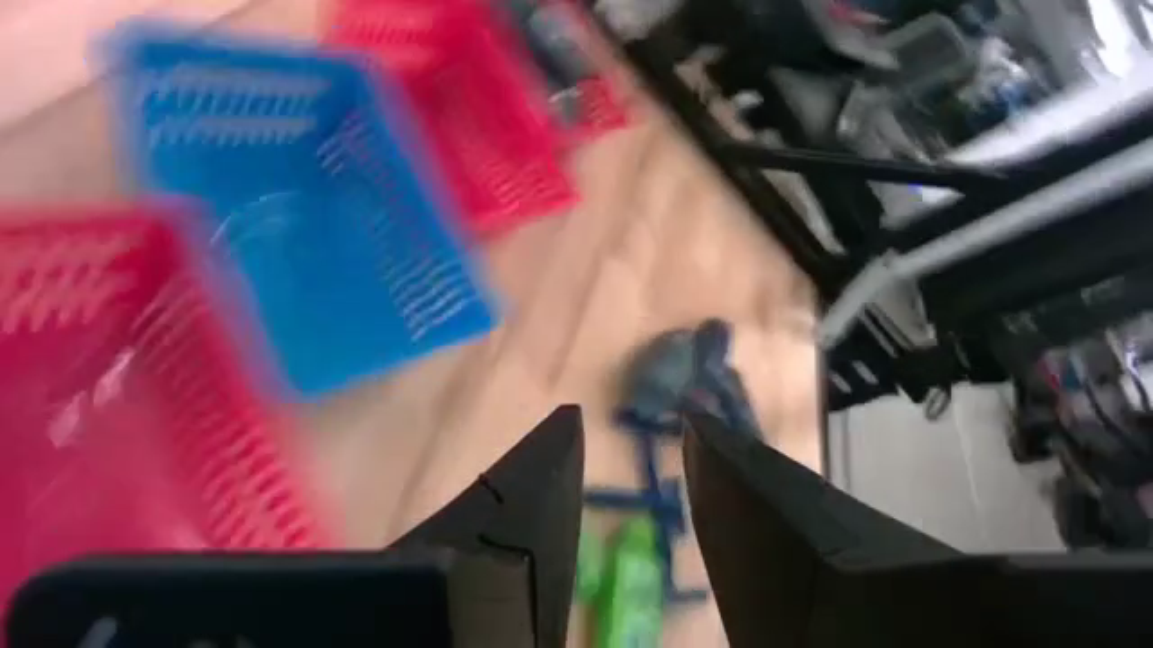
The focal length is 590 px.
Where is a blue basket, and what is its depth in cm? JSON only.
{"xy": [265, 128], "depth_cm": 28.5}
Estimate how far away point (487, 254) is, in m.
0.380
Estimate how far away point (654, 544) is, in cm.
36.5
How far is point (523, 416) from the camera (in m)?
0.342
